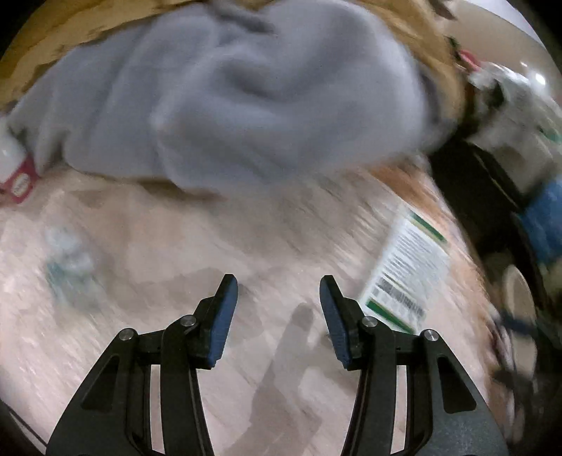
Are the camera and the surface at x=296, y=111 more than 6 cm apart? yes
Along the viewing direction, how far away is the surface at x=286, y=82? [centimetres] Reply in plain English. Looking through the camera, the surface at x=286, y=82 is about 8.2 cm away.
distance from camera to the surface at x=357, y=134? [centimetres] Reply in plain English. The camera depth at the surface at x=357, y=134 is 11.4 cm.
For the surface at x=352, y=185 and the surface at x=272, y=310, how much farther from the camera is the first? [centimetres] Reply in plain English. The depth of the surface at x=352, y=185 exceeds that of the surface at x=272, y=310 by 5.5 cm.
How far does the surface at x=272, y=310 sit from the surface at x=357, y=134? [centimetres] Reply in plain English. The vector from the surface at x=357, y=134 to the surface at x=272, y=310 has a length of 11.7 cm.
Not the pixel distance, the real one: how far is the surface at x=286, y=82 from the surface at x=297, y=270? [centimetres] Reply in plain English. Measured in 3D, the distance from the surface at x=286, y=82 to the surface at x=297, y=270 is 11.0 cm.
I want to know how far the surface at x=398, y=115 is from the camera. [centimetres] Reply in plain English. Measured from the camera, the surface at x=398, y=115 is 11.4 cm away.
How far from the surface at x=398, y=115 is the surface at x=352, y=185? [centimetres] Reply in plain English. The Euclidean distance from the surface at x=352, y=185 to the surface at x=398, y=115 measures 7.7 cm.
